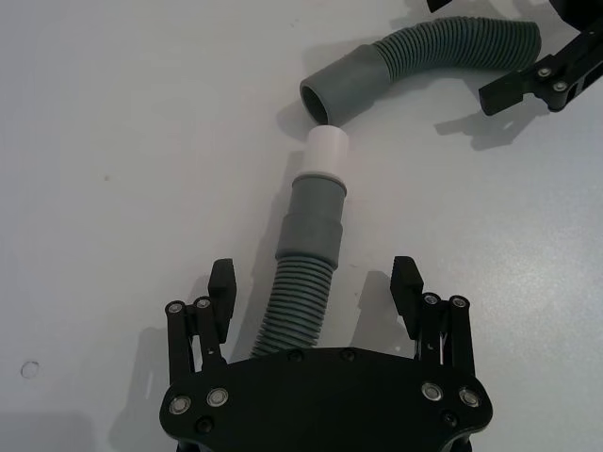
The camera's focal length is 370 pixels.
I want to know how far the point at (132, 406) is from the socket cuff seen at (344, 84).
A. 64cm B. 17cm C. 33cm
B. 17cm
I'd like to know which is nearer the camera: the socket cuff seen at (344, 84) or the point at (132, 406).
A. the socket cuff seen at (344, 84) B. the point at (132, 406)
B. the point at (132, 406)
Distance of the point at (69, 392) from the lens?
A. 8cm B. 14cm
B. 14cm
